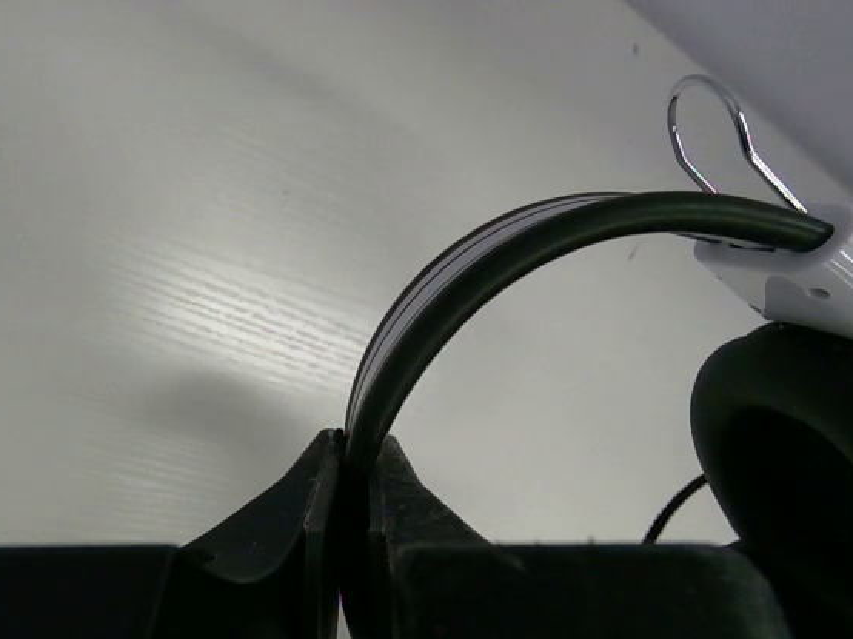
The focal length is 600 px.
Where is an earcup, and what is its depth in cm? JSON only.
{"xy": [782, 396], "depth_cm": 14.2}
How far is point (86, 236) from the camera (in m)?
0.261
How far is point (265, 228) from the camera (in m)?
0.302
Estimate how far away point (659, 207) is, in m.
0.114
